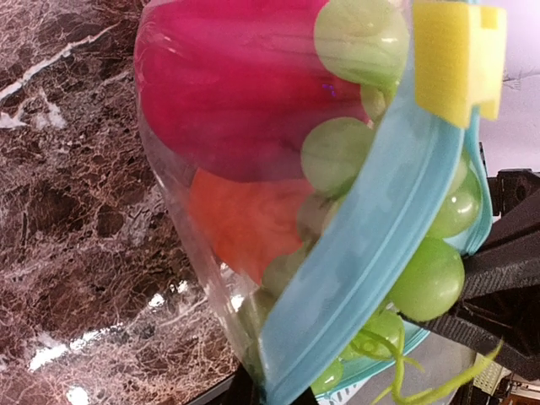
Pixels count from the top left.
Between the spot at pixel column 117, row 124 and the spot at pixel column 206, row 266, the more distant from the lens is the spot at pixel column 206, row 266.
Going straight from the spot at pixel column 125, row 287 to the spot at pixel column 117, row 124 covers 4 inches.
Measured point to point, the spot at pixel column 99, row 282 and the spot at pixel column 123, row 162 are 3 inches apart.
